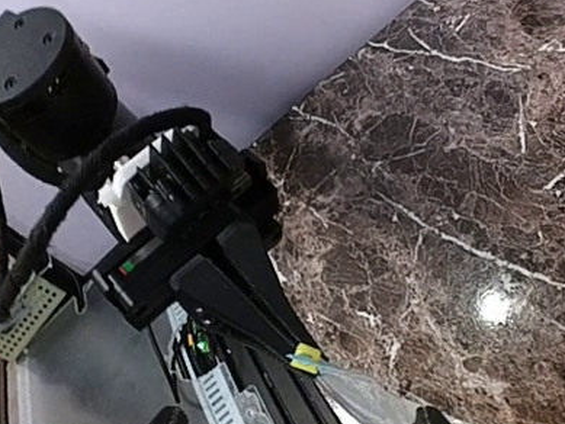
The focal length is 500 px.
[request] Which is the more faraway one, point (208, 41) or point (99, 106)?
1: point (208, 41) 2: point (99, 106)
[reply] 1
[request] Say the depth of point (285, 163).
1: 288mm 2: 701mm 3: 450mm 4: 1092mm
[reply] 2
[request] Need depth of point (414, 58) from the camera.
1: 172mm 2: 669mm 3: 87mm 4: 339mm
[reply] 2
[request] How far is point (536, 7) from me, looking through this camera?
1: 580mm 2: 106mm 3: 329mm 4: 187mm
[reply] 1
[request] Distance of point (124, 400) from the lens?
1: 961mm 2: 613mm 3: 249mm 4: 391mm
[reply] 2
[request] Tell me how far into the scene point (395, 195) sits, measured from the camera.
1: 554mm 2: 270mm
[reply] 1
[request] Point (395, 195) to point (536, 7), how far?
1: 340mm 2: 643mm 3: 180mm
[reply] 1
